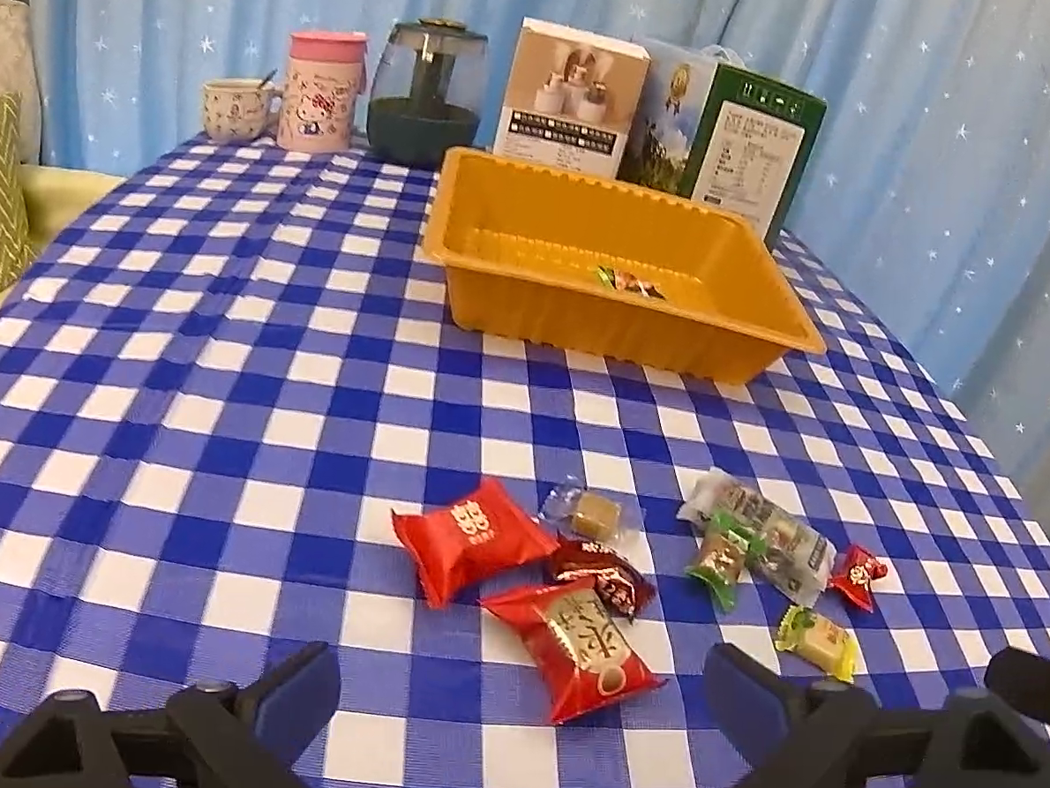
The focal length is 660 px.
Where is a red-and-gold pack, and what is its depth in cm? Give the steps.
Pixel: (585, 644)
Edges: (535, 586), (607, 706)
Span in the image = sqrt((607 - 535)^2 + (706 - 586)^2) = 140 px
True span: about 5.5 cm
Depth = focal length * true span / span in the image = 660 * 5.5 / 140 = 25.9 cm
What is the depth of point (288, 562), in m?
0.265
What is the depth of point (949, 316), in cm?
92.8
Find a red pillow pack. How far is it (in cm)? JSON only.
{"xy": [472, 538], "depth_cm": 26.7}
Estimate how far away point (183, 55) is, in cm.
83.2
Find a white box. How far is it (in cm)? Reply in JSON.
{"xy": [572, 97], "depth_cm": 57.6}
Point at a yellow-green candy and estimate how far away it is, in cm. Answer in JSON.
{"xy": [816, 635], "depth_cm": 28.8}
